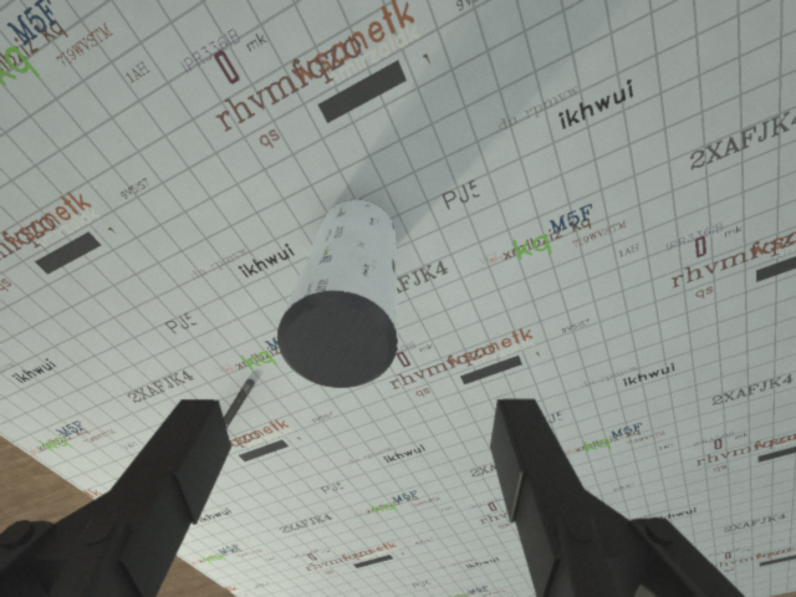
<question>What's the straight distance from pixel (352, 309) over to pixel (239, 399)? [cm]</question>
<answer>24.9 cm</answer>
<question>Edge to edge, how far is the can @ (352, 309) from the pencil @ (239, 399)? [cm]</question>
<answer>14.4 cm</answer>
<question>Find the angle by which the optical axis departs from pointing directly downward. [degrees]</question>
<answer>31 degrees</answer>
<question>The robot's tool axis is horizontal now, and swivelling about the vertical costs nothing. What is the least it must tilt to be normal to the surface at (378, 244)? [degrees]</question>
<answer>0 degrees</answer>
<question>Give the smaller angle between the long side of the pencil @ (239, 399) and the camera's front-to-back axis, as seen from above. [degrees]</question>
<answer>35 degrees</answer>
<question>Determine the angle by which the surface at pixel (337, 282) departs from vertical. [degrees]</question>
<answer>0 degrees</answer>
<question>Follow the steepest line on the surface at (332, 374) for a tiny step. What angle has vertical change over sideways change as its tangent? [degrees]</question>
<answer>0 degrees</answer>
